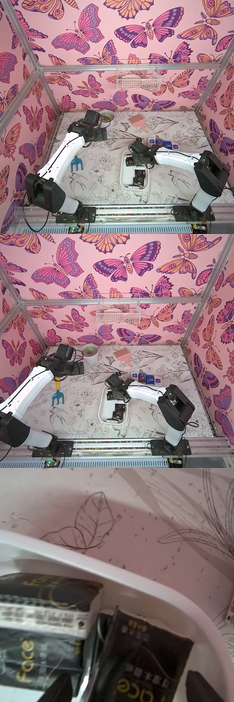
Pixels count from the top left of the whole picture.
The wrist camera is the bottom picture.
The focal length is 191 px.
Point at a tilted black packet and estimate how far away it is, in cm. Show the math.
Position in the image: (144, 643)
Edge pixels: (96, 672), (172, 699)
Apparent span = sqrt((172 - 96)^2 + (699 - 672)^2) = 81 px
True span ≈ 4.2 cm
Distance from the camera = focal length * true span / apparent span = 191 * 4.2 / 81 = 9.9 cm
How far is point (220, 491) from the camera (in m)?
0.149
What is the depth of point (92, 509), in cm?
14.8
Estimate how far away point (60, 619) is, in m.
0.097
